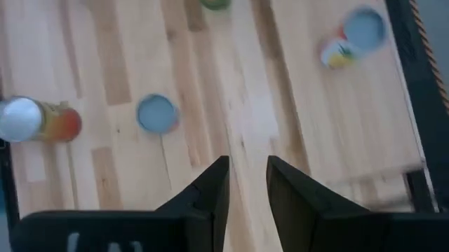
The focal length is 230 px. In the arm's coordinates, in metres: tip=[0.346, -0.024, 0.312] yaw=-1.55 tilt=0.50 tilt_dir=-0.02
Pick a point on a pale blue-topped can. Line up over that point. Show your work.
Pale blue-topped can: at (156, 113)
Spot straight below the gripper: (229, 162)
Offset right in the image ≈ -0.122 m
Offset up in the image ≈ 0.082 m
Image right, in the arm's axes = (cos(yaw), sin(yaw)) = (cos(-1.55), sin(-1.55)) = (0.021, -1.000)
Image up, in the arm's axes = (-sin(yaw), cos(yaw)) = (1.000, 0.021)
Move = offset right · image right + offset up · image up = -0.122 · (0.021, -1.000) + 0.082 · (1.000, 0.021) = (0.079, 0.124) m
New position = tip + move = (0.346, -0.024) + (0.079, 0.124) = (0.425, 0.100) m
Distance to move = √(0.079² + 0.124²) = 0.147 m
Lined up before moving (within 0.02 m)? 0.147 ≥ 0.02, so no
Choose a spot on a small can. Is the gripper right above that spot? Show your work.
Small can: at (35, 120)
Spot straight below the gripper: (229, 162)
Offset right in the image ≈ -0.279 m
Offset up in the image ≈ 0.059 m
Image right, in the arm's axes = (cos(yaw), sin(yaw)) = (cos(-1.55), sin(-1.55)) = (0.021, -1.000)
Image up, in the arm's axes = (-sin(yaw), cos(yaw)) = (1.000, 0.021)
Move = offset right · image right + offset up · image up = -0.279 · (0.021, -1.000) + 0.059 · (1.000, 0.021) = (0.053, 0.280) m
New position = tip + move = (0.346, -0.024) + (0.053, 0.280) = (0.399, 0.256) m
Distance to move = √(0.053² + 0.280²) = 0.285 m
Lined up (within 0.02 m)? 0.285 ≥ 0.02, so no
